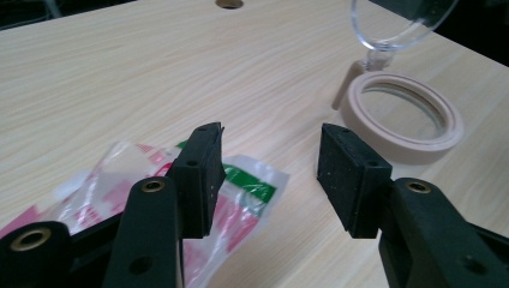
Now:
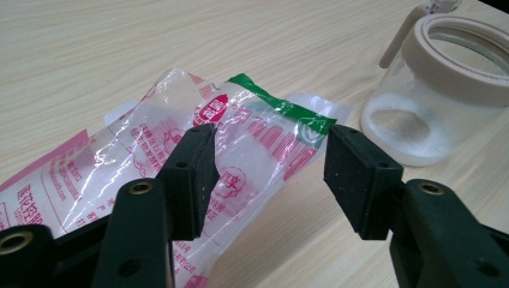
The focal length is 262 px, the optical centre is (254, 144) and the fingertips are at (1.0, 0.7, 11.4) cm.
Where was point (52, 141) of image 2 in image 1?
[12, 207]
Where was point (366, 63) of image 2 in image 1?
[323, 101]
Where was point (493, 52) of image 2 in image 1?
[423, 103]
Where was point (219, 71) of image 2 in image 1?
[178, 120]
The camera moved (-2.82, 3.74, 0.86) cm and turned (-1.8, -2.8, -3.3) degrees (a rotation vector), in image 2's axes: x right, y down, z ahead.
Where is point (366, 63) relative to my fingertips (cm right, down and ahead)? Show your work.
In image 1: (323, 101)
Lens distortion: small
Without the rotation = (323, 101) rotated by (1.8, 2.8, 3.3) degrees = (340, 96)
Shift in y = 96 - 63 = 33 px
Pixels from centre = 96 - 144 = -48 px
Depth = (focal length * move down - pixels from centre * move ahead) / shift = (262 * 3.74 - (-48) * 0.86) / 33 = (979.88 - (-41.28)) / 33 = 1021.16 / 33 = 30.9 cm
Right of the camera ~ 13.4 cm
Down from the camera ~ -9.7 cm
From the fingertips = (right, down, depth) - fingertips = (13.4, -9.7, 30.9) - (1.0, 0.7, 11.4) = (12.4, -10.4, 19.5) cm
Between the fingers? no
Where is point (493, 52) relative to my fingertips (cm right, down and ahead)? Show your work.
In image 1: (423, 103)
Lens distortion: small
Without the rotation = (423, 103) rotated by (1.8, 2.8, 3.3) degrees = (445, 104)
Shift in y = 104 - 52 = 52 px
Pixels from centre = 104 - 144 = -40 px
Depth = (focal length * move down - pixels from centre * move ahead) / shift = (262 * 3.74 - (-40) * 0.86) / 52 = (979.88 - (-34.4)) / 52 = 1014.28 / 52 = 19.5 cm
Right of the camera ~ 18.0 cm
Down from the camera ~ -6.9 cm
From the fingertips = (right, down, depth) - fingertips = (18.0, -6.9, 19.5) - (1.0, 0.7, 11.4) = (17.0, -7.6, 8.1) cm
Between the fingers? no
